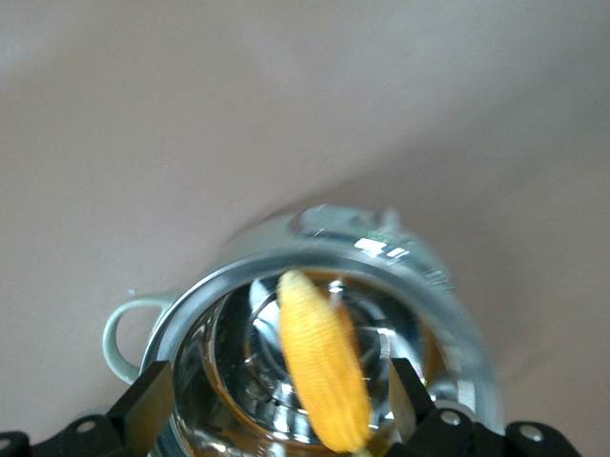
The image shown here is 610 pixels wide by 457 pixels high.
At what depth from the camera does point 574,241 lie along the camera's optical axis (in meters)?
0.335

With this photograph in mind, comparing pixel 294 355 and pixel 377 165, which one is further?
pixel 377 165

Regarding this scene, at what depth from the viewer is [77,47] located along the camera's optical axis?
33.3 cm

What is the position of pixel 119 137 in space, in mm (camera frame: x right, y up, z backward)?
(-178, 88, -347)

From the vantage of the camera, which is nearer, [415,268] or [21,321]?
[415,268]

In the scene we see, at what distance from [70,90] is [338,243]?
30.0cm

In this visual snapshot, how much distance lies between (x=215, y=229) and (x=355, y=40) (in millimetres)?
213

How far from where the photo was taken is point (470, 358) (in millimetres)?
226

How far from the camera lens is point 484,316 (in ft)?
1.167

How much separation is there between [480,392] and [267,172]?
0.242 meters

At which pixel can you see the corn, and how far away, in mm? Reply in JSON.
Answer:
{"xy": [324, 366], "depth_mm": 264}

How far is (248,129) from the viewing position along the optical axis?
0.337m

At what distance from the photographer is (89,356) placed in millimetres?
400

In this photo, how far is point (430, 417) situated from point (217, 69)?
0.319 m

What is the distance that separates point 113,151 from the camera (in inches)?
13.81

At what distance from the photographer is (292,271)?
0.778 feet

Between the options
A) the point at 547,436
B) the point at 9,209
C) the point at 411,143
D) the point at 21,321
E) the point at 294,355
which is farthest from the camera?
the point at 21,321

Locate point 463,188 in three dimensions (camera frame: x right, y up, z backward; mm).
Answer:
(141, 37, -333)
